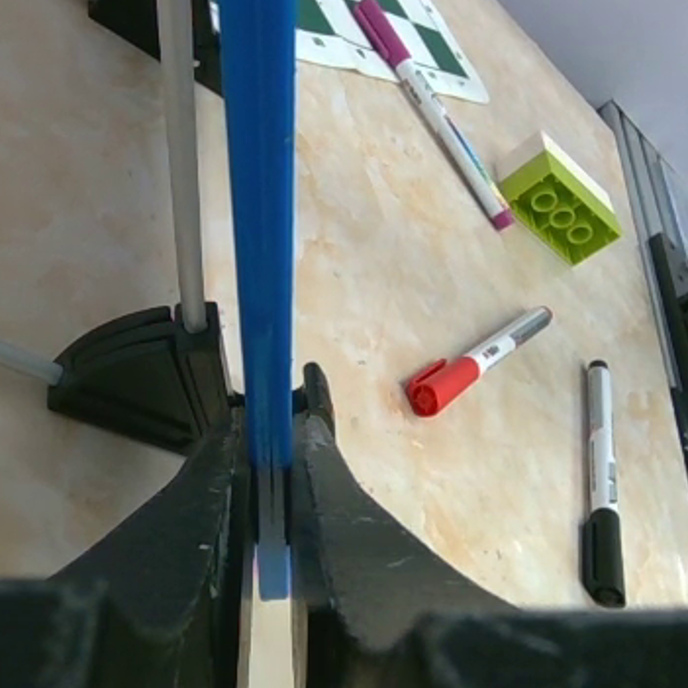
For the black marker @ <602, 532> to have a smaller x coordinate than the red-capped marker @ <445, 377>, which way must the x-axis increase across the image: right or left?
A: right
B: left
B: left
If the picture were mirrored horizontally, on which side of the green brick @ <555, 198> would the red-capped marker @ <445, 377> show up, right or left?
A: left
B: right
B: right
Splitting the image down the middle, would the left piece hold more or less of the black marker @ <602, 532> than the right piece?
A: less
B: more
A: less
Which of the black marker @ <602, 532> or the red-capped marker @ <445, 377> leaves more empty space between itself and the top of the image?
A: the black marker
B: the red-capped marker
A: the black marker
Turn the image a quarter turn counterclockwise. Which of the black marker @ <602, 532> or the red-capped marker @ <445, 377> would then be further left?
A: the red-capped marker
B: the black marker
A: the red-capped marker
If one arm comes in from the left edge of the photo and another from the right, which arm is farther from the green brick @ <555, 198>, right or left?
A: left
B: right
A: left
